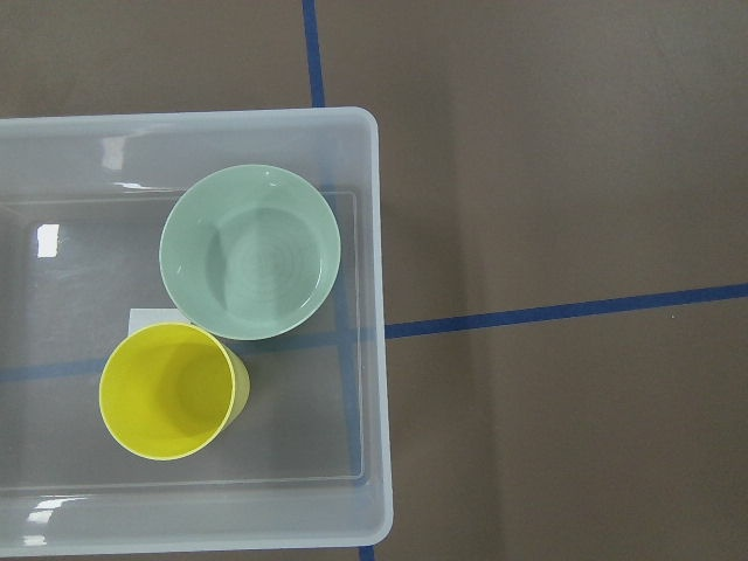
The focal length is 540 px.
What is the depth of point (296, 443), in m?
0.38
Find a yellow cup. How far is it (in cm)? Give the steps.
Position in the image: (172, 388)
Endpoints: (117, 441), (217, 341)
Size in pixels = sqrt((217 - 117)^2 + (441 - 341)^2) = 141 px
Real size ≈ 9.3 cm
Distance from the camera = focal length * real size / size in pixels = 540 * 9.3 / 141 = 35.6 cm
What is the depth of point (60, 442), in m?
0.38
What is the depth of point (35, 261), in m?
0.40
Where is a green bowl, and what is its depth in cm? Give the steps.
Position in the image: (250, 250)
Endpoints: (159, 252), (339, 252)
Size in pixels = 339 - 159 = 180 px
Real size ≈ 12.2 cm
Distance from the camera = focal length * real size / size in pixels = 540 * 12.2 / 180 = 36.6 cm
